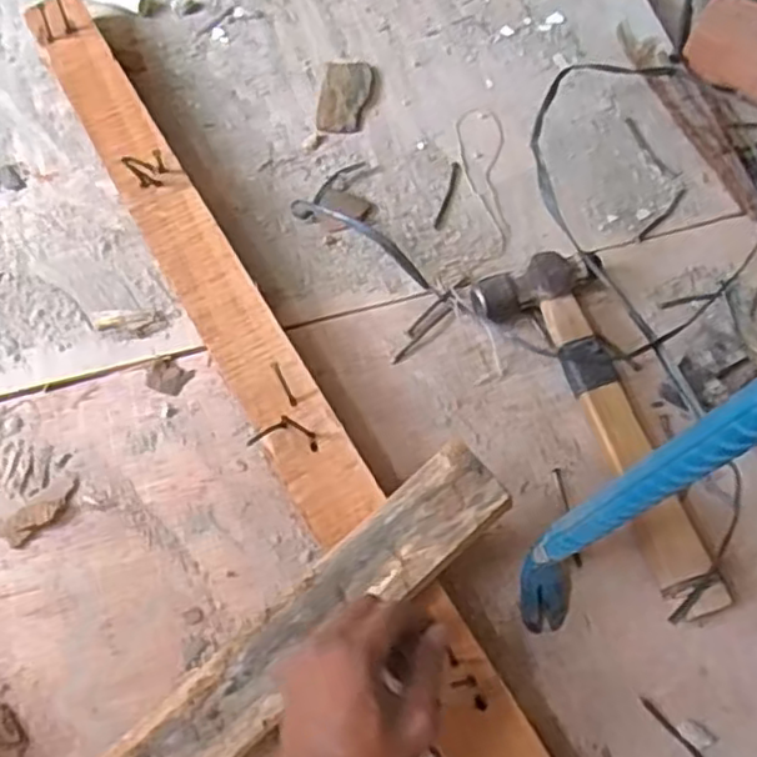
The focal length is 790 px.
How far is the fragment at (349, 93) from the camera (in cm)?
76.8
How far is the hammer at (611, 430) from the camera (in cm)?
61.0
